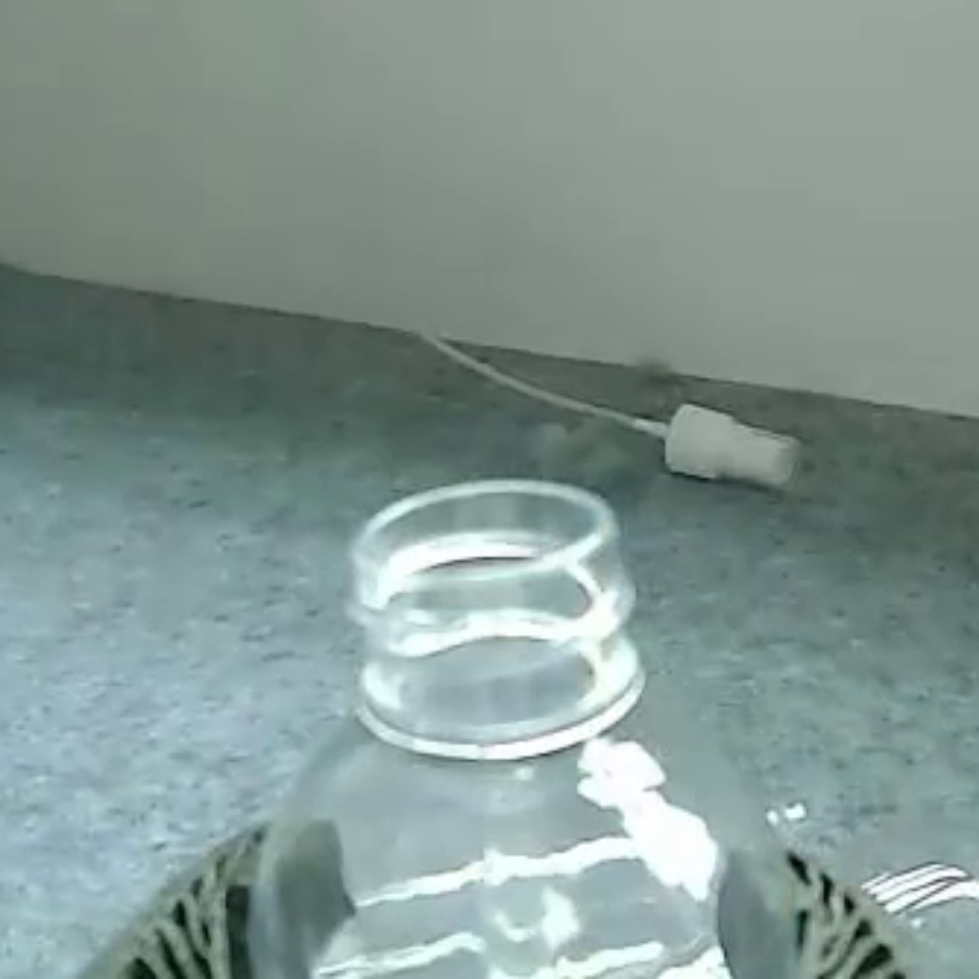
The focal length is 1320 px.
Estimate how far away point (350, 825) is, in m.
0.105
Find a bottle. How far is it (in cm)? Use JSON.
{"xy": [520, 898], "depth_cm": 10.1}
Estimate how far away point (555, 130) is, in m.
0.489
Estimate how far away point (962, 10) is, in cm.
40.5
